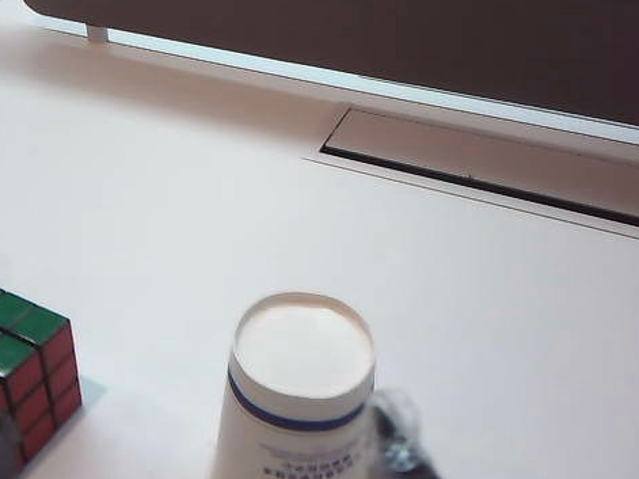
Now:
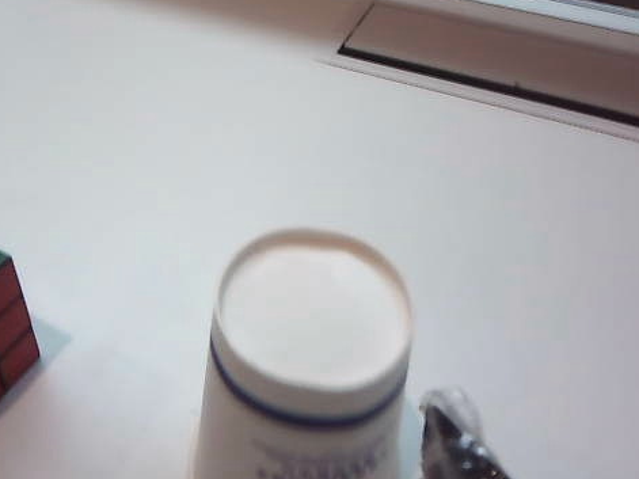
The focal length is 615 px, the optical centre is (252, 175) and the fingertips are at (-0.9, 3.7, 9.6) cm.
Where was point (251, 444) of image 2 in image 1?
[259, 447]
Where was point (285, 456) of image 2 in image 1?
[285, 455]
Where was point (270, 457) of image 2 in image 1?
[274, 456]
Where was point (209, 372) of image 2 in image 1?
[226, 400]
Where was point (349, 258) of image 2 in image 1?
[328, 312]
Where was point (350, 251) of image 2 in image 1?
[329, 307]
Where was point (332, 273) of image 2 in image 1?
[317, 323]
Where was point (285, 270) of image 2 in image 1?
[282, 321]
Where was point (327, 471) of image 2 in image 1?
[316, 466]
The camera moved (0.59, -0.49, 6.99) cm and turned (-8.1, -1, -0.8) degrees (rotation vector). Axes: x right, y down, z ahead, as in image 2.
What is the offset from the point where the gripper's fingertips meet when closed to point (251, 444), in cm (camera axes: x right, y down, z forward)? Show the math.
In image 1: (259, 447)
Lens distortion: small
With the camera's turn undone = (259, 447) rotated by (8.1, 1, 0.8) degrees = (266, 349)
Parallax in y = 349 − 444 = -95 px
Pixels from centre = 349 − 175 = 174 px
Depth = (focal length × move down − pixels from centre × move ahead) ÷ parallax = (615 × (-0.49) − 174 × 6.99) ÷ (-95) = (-301.35 − 1216.26) ÷ (-95) = -1517.61 ÷ (-95) = 16.0 cm
Right of the camera = (x − centre x) × depth ÷ focal length = (251 − 252) × 16.0 ÷ 615 = 0.0 cm
Down from the camera = (y − centre y) × depth ÷ focal length = (444 − 175) × 16.0 ÷ 615 = 7.0 cm
From the fingertips = (right, down, depth) − fingertips = (0.0, 7.0, 16.0) − (-0.9, 3.7, 9.6) = (0.9, 3.3, 6.4) cm
Between the fingers? no
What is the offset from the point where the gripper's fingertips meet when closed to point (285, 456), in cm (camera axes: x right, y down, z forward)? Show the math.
In image 1: (285, 455)
Lens distortion: small
With the camera's turn undone = (285, 455) rotated by (8.1, 1, 0.8) degrees = (291, 356)
Parallax in y = 356 − 456 = -100 px
Pixels from centre = 356 − 175 = 181 px
Depth = (focal length × move down − pixels from centre × move ahead) ÷ parallax = (615 × (-0.49) − 181 × 6.99) ÷ (-100) = (-301.35 − 1265.19) ÷ (-100) = -1566.54 ÷ (-100) = 15.7 cm
Right of the camera = (x − centre x) × depth ÷ focal length = (285 − 252) × 15.7 ÷ 615 = 0.8 cm
Down from the camera = (y − centre y) × depth ÷ focal length = (456 − 175) × 15.7 ÷ 615 = 7.2 cm
From the fingertips = (right, down, depth) − fingertips = (0.8, 7.2, 15.7) − (-0.9, 3.7, 9.6) = (1.7, 3.5, 6.1) cm
Between the fingers? no
